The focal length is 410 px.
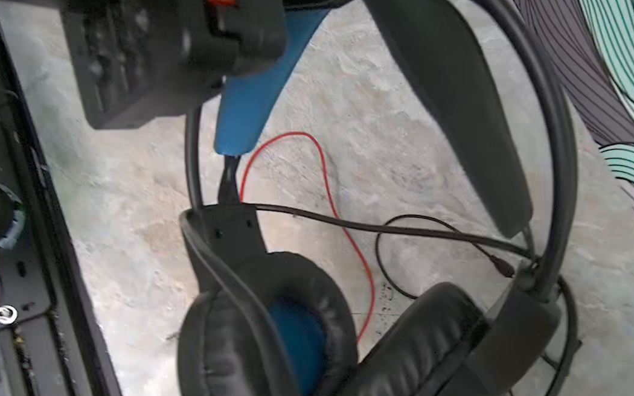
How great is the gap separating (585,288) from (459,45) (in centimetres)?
51.1

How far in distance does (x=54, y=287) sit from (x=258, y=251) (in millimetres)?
295

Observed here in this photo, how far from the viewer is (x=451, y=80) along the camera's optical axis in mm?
142

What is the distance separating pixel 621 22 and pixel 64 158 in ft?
2.42

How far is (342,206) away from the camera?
1.651ft

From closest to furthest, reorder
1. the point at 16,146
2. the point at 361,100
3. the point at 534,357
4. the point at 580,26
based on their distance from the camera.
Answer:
1. the point at 534,357
2. the point at 16,146
3. the point at 361,100
4. the point at 580,26

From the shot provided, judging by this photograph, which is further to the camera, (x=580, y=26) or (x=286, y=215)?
(x=580, y=26)

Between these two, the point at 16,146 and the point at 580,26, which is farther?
the point at 580,26

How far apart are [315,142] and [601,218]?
429 millimetres

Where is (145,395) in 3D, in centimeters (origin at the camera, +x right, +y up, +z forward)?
(-16.3, -18.0, 39.3)

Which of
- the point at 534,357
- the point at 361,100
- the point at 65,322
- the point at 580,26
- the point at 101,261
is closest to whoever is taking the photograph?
the point at 534,357

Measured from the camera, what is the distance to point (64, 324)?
407 millimetres

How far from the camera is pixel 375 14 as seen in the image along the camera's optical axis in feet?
0.45

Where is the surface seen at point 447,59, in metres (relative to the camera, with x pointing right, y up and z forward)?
(0.046, 0.044, 0.144)

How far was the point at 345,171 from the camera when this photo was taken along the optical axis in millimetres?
521

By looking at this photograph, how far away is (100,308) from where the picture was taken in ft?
1.37

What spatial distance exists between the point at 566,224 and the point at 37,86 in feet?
1.80

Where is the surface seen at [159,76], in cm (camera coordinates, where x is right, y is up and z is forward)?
(-3.6, 2.6, 10.5)

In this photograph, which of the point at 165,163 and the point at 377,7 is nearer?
the point at 377,7

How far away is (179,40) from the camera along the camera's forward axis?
96mm

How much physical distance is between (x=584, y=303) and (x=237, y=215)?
0.50 metres

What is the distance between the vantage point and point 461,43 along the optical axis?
149 millimetres

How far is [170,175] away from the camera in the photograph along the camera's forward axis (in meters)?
0.48
